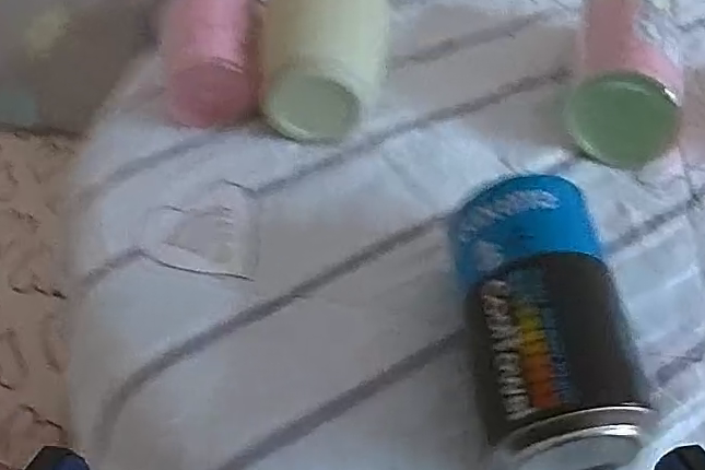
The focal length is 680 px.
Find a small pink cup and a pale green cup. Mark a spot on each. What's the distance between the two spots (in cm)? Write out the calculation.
Small pink cup: at (206, 67), depth: about 35.6 cm
Pale green cup: at (324, 47), depth: about 34.2 cm
Difference in the image plane: about 6.7 cm
Depth difference = 35.6 - 34.2 = 1.4 cm
Straight-line distance = sqrt(difference in the image plane^2 + depth difference^2) = sqrt(6.7^2 + 1.4^2) = 6.8 cm
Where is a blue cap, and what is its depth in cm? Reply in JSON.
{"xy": [525, 221], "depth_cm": 25.5}
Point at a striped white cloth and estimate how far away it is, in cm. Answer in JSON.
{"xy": [274, 371], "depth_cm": 28.4}
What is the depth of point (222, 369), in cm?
28.6
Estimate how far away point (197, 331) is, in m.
0.298
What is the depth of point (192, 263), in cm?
32.2
